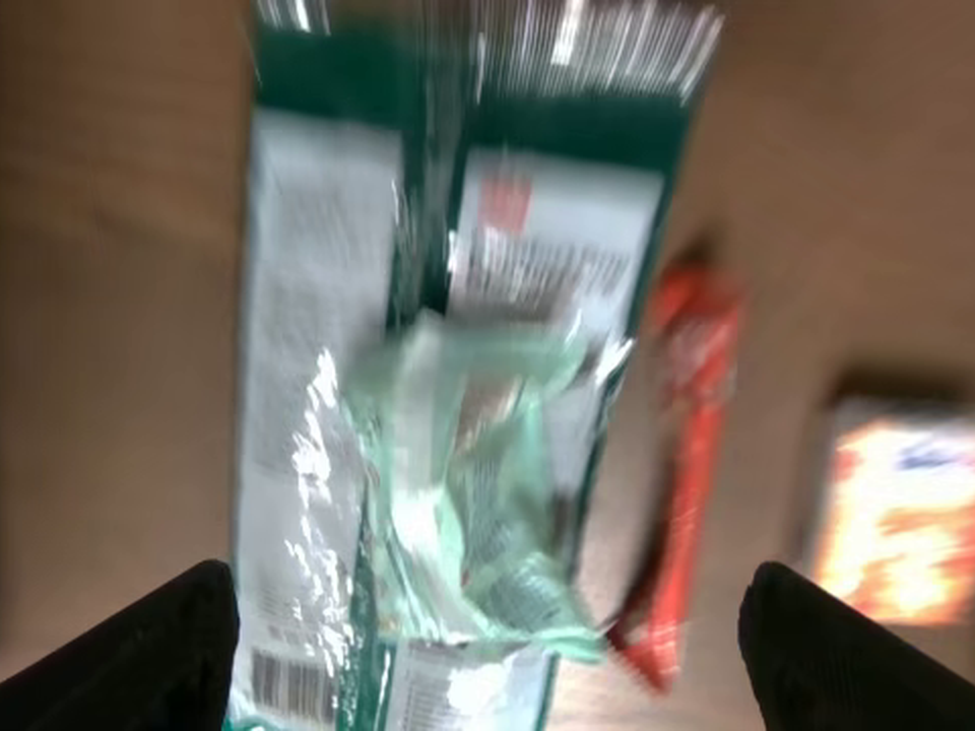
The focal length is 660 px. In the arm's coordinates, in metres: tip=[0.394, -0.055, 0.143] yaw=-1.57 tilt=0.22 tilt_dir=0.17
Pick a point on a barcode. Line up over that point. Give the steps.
Barcode: pixel (289, 683)
Spot straight below the gripper: (492, 399)
Gap right in the picture: about -0.081 m
Gap up in the picture: about -0.135 m
Picture right, in the arm's axes = (cos(yaw), sin(yaw)) = (cos(-1.57), sin(-1.57)) = (0.001, -1.000)
Picture up, in the arm's axes = (-sin(yaw), cos(yaw)) = (1.000, 0.001)
Move = gap right * picture right + gap up * picture up = -0.081 * (0.001, -1.000) + (-0.135) * (1.000, 0.001) = (-0.135, 0.081) m
Target = tip + move = (0.394, -0.055) + (-0.135, 0.081) = (0.259, 0.026) m
Distance to move = sqrt((-0.135)^2 + 0.081^2) = 0.157 m
Already lined up (within 0.02 m)? 0.157 >= 0.02, so no
